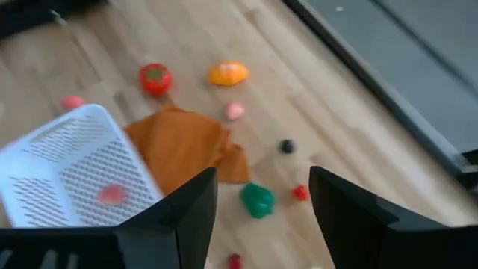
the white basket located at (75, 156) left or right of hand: left
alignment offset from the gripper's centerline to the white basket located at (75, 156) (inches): left 11, then down 4
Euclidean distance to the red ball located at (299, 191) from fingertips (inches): 12
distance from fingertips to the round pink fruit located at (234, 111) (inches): 12
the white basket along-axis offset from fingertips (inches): 10
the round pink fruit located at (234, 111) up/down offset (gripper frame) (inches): down 2
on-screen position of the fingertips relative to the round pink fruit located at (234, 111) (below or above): below
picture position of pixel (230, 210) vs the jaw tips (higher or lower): lower
